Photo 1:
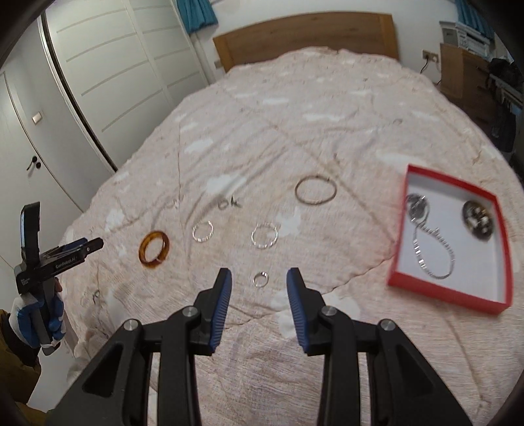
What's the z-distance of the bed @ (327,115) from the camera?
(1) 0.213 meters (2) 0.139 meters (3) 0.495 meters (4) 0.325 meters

3

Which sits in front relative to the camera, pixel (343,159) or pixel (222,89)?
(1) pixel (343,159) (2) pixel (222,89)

1

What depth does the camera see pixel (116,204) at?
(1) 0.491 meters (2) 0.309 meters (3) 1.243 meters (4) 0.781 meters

1

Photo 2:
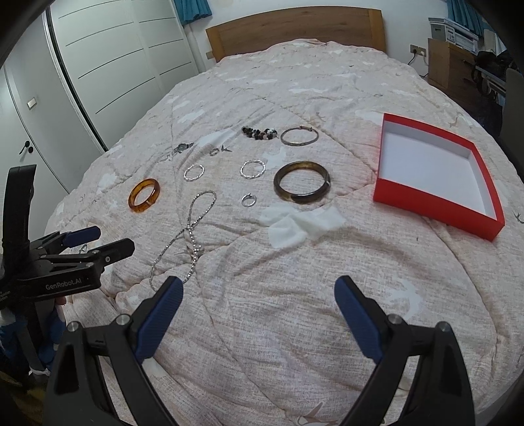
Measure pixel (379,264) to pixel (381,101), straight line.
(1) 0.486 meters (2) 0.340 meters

1

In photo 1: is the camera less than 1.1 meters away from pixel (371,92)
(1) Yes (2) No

1

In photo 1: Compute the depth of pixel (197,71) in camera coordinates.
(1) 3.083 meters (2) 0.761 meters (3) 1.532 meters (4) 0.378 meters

3

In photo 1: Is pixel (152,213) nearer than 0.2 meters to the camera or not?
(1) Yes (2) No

2

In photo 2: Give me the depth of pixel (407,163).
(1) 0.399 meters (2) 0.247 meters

2

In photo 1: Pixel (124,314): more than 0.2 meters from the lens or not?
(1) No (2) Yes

2

